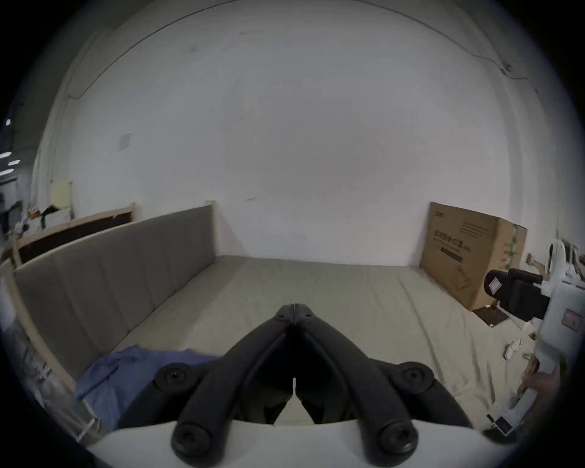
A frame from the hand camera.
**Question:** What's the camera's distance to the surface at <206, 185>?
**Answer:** 41.2 inches

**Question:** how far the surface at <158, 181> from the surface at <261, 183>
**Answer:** 33.6 inches

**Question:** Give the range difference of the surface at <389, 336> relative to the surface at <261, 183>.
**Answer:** -21.8 inches

